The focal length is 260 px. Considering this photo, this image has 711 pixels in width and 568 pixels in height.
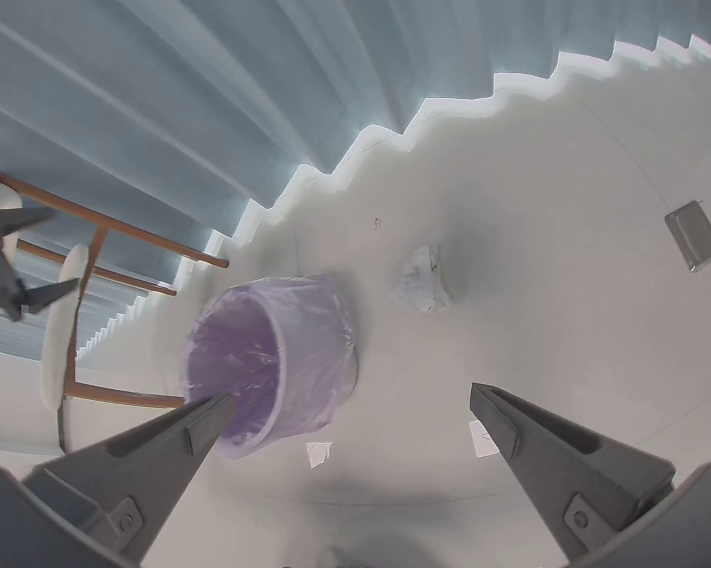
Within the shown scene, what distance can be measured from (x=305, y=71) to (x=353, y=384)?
2.139 ft

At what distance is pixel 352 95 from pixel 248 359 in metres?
0.621

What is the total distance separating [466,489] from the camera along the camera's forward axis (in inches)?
13.51

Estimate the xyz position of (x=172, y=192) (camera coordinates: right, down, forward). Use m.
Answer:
(-0.492, -0.241, 0.571)

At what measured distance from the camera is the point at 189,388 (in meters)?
0.352

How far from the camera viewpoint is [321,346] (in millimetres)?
335

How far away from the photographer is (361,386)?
1.585 feet

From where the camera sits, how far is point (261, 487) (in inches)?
20.05

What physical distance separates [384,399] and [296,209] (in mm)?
542

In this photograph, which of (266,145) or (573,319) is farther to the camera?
(266,145)

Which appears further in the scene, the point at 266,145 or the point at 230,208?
the point at 230,208

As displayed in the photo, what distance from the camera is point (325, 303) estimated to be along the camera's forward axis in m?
0.394

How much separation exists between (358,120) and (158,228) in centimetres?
68.2

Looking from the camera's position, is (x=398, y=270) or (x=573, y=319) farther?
(x=398, y=270)

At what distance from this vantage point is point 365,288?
53.8 centimetres

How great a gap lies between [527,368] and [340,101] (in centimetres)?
68.3

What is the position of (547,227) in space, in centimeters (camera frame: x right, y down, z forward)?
(35.4, -9.9, 39.9)

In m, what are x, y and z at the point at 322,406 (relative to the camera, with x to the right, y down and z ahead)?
(-0.045, 0.169, 0.335)

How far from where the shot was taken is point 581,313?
341mm

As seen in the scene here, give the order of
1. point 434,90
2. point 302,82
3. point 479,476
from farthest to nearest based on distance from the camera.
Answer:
point 434,90, point 302,82, point 479,476

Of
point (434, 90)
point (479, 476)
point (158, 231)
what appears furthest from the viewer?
point (158, 231)

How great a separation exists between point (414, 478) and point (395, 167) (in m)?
0.663

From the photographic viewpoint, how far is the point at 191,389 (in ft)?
1.158
